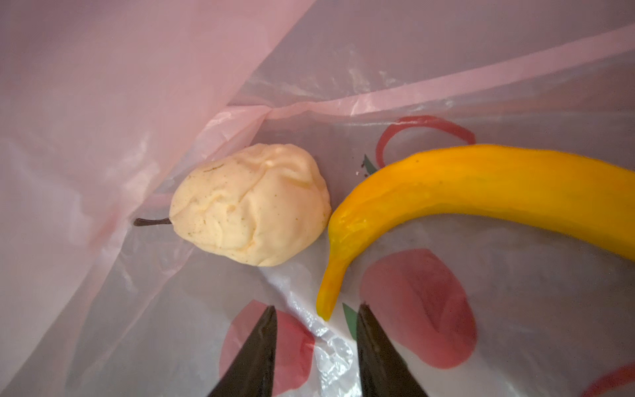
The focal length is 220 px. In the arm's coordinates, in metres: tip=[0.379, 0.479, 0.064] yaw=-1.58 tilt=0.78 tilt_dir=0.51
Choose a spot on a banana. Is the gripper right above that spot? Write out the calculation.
Banana: at (561, 192)
Going straight down, the gripper lands at: (337, 300)
Error right in the image ≈ 0.091 m
Error up in the image ≈ 0.046 m
Image right, in the arm's axes = (cos(yaw), sin(yaw)) = (cos(-1.58), sin(-1.58)) = (-0.009, -1.000)
Image up, in the arm's axes = (-sin(yaw), cos(yaw)) = (1.000, -0.009)
Move = error right × image right + error up × image up = 0.091 × (-0.009, -1.000) + 0.046 × (1.000, -0.009) = (0.045, -0.091) m
New position = tip + move = (0.379, 0.479) + (0.045, -0.091) = (0.424, 0.388) m
Length of the move = √(0.045² + (-0.091)²) = 0.102 m
Lined up (within 0.02 m)? 0.102 ≥ 0.02, so no
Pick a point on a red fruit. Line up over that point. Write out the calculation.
Red fruit: at (411, 290)
Going straight down, the gripper lands at: (337, 300)
Error right in the image ≈ 0.038 m
Error up in the image ≈ 0.005 m
Image right, in the arm's axes = (cos(yaw), sin(yaw)) = (cos(-1.58), sin(-1.58)) = (-0.009, -1.000)
Image up, in the arm's axes = (-sin(yaw), cos(yaw)) = (1.000, -0.009)
Move = error right × image right + error up × image up = 0.038 × (-0.009, -1.000) + 0.005 × (1.000, -0.009) = (0.005, -0.038) m
New position = tip + move = (0.379, 0.479) + (0.005, -0.038) = (0.384, 0.441) m
Length of the move = √(0.005² + (-0.038)²) = 0.038 m
Already lined up (within 0.02 m)? 0.038 ≥ 0.02, so no
